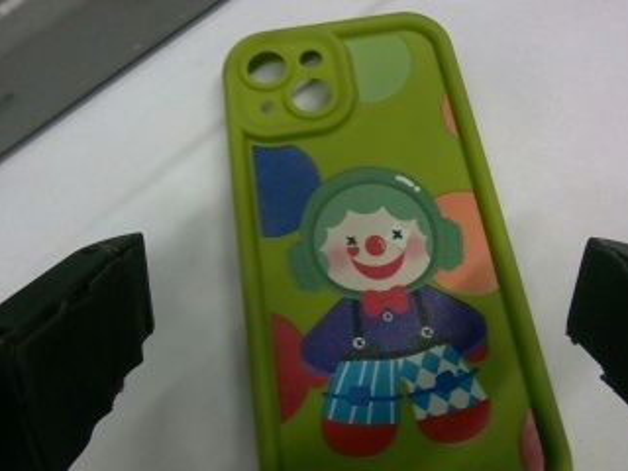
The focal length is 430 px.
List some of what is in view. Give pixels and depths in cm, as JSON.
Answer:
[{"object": "green phone case", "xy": [375, 258], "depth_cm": 11.8}]

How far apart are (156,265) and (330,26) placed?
9.6cm

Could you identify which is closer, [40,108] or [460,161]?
[460,161]

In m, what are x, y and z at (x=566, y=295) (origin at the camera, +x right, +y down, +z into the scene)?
(0.073, 0.017, 0.122)

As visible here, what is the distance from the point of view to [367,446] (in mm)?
104

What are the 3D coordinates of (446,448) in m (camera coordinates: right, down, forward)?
(0.032, 0.052, 0.103)

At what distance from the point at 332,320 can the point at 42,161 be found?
11.3 centimetres

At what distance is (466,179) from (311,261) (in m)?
0.051

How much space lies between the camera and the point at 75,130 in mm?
149

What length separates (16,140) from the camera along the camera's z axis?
5.66 inches

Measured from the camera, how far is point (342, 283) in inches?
4.60

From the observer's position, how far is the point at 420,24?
14.0 cm

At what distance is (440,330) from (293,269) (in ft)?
0.140

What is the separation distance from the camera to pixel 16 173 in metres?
0.145

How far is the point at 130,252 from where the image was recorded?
7.9 centimetres

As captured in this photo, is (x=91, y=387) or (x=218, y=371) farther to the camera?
(x=218, y=371)

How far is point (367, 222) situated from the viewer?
0.399 feet

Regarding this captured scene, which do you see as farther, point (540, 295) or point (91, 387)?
point (540, 295)
